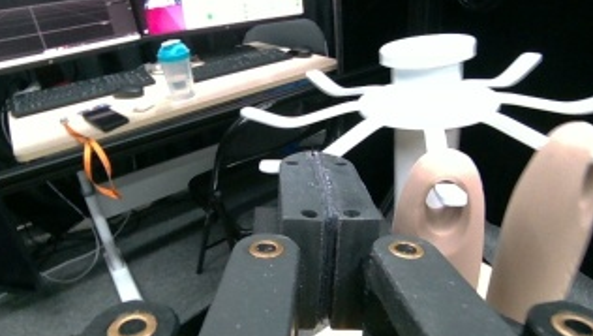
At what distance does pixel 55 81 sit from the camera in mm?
1377

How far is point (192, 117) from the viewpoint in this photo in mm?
1058

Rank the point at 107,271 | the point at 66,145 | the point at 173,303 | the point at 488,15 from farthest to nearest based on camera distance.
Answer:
the point at 107,271 → the point at 173,303 → the point at 488,15 → the point at 66,145

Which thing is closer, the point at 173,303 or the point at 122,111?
the point at 122,111

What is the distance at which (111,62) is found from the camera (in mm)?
1501

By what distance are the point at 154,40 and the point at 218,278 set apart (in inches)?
36.20

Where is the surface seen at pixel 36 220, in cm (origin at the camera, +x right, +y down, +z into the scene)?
(-118.1, 23.8, 178.6)

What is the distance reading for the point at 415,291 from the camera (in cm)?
6.5

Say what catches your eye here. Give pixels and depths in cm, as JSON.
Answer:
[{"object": "bottle", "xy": [175, 68], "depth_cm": 114.6}]

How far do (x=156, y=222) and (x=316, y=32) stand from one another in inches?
45.76

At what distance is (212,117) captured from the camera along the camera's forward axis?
3.420ft

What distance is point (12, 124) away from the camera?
1.107 metres

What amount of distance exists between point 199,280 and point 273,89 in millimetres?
812

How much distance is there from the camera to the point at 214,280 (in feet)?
5.130

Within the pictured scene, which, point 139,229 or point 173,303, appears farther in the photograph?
point 139,229

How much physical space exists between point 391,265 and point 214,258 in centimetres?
169.2

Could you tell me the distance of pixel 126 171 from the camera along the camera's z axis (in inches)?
62.98

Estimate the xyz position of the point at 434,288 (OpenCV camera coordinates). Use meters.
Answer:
(0.023, 0.020, 0.066)
